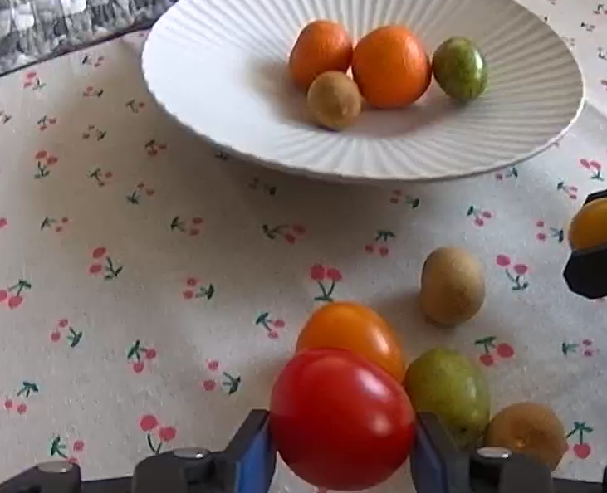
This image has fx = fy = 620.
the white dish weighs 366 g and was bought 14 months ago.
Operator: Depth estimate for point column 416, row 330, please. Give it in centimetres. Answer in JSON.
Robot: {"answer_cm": 22.3}
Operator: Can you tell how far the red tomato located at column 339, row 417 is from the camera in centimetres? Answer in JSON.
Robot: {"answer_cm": 12.6}
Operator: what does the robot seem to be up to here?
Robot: moving fruit onto a plate
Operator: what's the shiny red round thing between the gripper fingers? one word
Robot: tomato
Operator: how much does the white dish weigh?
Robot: 366 g
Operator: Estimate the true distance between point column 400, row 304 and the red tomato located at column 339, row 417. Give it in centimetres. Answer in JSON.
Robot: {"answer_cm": 11.0}
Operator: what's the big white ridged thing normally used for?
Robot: it's used for holding or serving food.
